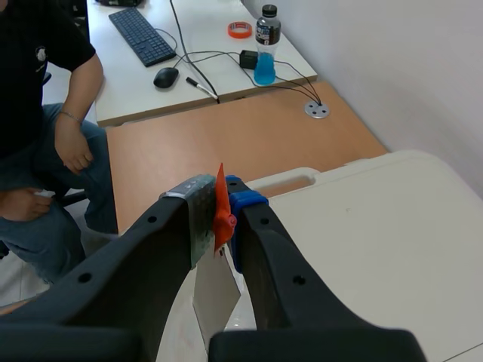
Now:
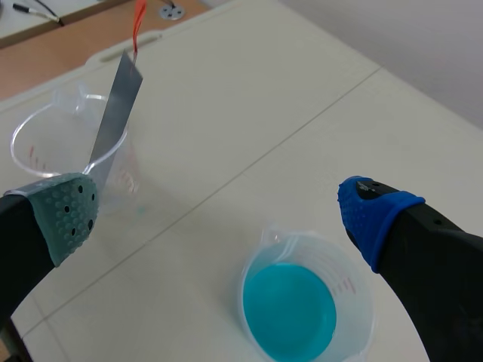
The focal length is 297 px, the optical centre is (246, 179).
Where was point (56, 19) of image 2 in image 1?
[216, 97]
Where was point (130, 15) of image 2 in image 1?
[277, 104]
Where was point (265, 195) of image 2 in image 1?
out of view
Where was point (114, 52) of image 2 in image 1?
[266, 184]
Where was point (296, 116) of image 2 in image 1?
[446, 336]
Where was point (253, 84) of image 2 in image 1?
[400, 272]
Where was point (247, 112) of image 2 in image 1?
[389, 310]
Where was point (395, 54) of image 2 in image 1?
out of view
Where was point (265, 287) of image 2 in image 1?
out of view
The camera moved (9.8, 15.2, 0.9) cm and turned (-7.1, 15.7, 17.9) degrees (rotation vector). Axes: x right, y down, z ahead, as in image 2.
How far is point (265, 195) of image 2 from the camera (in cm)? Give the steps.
In image 1: out of view, so can't triangulate
Depth ≈ 32.7 cm
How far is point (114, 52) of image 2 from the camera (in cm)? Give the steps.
In image 1: (266, 184)
Lens distortion: small
With the camera's turn undone = (266, 184) rotated by (7.1, -15.7, -17.9) degrees = (180, 154)
Shift in y = 154 - 52 = 102 px
Pixels from centre = 154 - 179 = -25 px
Depth = (focal length × move down - pixels from centre × move ahead) / shift = (297 × 15.2 - (-25) × 0.9) / 102 = (4514.4 - (-22.5)) / 102 = 4536.9 / 102 = 44.5 cm
